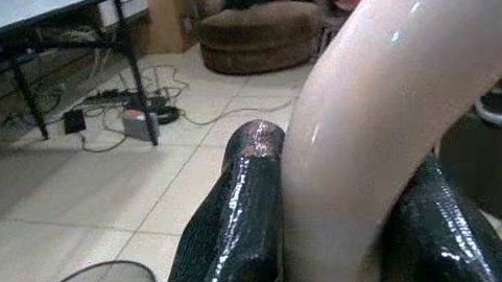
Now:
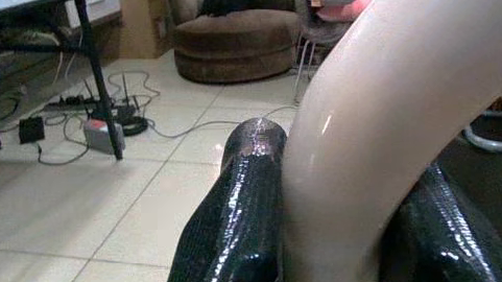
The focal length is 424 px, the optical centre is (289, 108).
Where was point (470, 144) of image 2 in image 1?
[481, 119]
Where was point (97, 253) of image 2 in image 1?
[141, 226]
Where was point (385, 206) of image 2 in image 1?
on the gripper
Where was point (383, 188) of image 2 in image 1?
on the gripper
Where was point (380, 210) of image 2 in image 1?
on the gripper
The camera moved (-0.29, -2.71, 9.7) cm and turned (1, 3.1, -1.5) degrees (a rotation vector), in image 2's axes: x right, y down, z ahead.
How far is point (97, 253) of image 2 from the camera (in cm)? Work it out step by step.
Match in image 1: (141, 226)
Lens distortion: small
Without the rotation = (141, 226) rotated by (-1, -3.1, 1.5) degrees = (111, 232)
Disparity in y = 232 - 253 = -21 px
Pixels from centre = 232 - 108 = 124 px
Depth = (focal length × move down - pixels from centre × move ahead) / disparity = (424 × (-2.71) - 124 × 9.7) / (-21) = (-1149.04 - 1202.8) / (-21) = -2351.84 / (-21) = 112.0 cm
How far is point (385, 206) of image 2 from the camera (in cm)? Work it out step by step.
Match in image 1: it moves with the camera, so can't triangulate
Depth ≈ 6.5 cm
